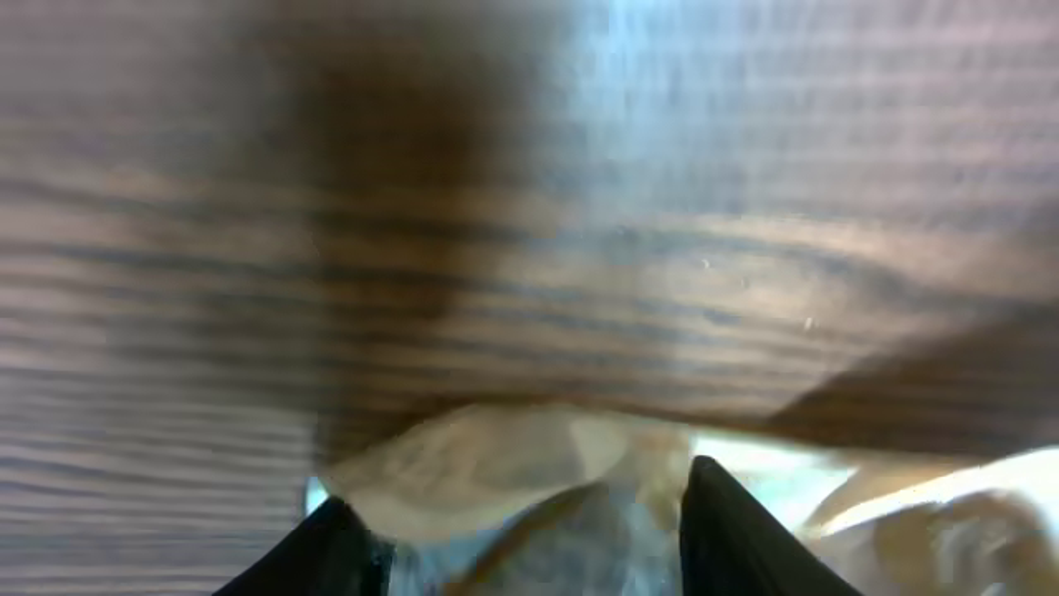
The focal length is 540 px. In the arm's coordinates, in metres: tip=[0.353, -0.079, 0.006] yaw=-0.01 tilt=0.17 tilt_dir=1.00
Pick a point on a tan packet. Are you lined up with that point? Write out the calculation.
Tan packet: at (497, 456)
Going straight down, the gripper lands at: (524, 471)
Gap right in the image ~ -0.005 m
Gap up in the image ~ 0.001 m
Image right, in the arm's axes = (cos(yaw), sin(yaw)) = (cos(-0.01), sin(-0.01)) = (1.000, -0.010)
Image up, in the arm's axes = (-sin(yaw), cos(yaw)) = (0.010, 1.000)
Move = gap right * image right + gap up * image up = -0.005 * (1.000, -0.010) + 0.001 * (0.010, 1.000) = (-0.005, 0.001) m
Target = tip + move = (0.353, -0.079) + (-0.005, 0.001) = (0.348, -0.078) m
Distance to move = sqrt((-0.005)**2 + 0.001**2) = 0.005 m
Lined up (within 0.02 m)? 0.005 < 0.02, so yes
